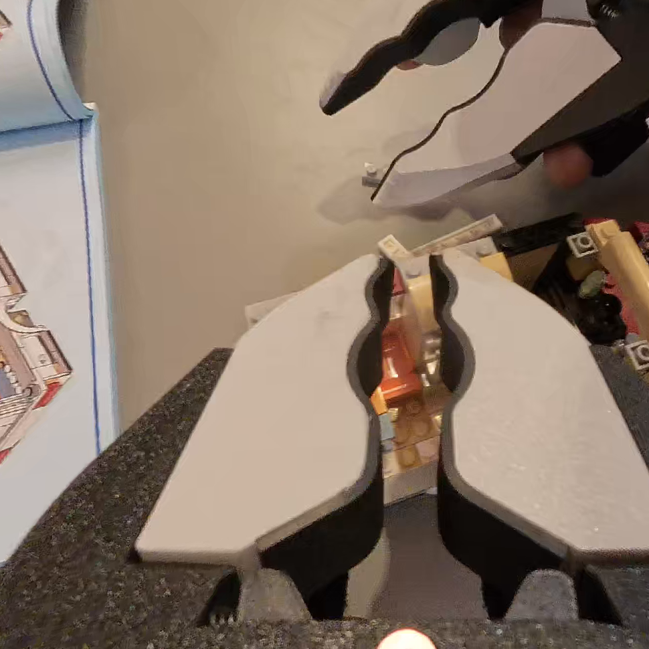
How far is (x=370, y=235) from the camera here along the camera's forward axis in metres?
0.244

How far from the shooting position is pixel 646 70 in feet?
0.449

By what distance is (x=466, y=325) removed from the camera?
97 millimetres

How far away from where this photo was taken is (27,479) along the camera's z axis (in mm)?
216

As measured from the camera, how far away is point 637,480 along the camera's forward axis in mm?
67

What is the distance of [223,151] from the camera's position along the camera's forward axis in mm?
268

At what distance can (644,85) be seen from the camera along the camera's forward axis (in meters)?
0.137

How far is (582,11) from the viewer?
15.8 cm
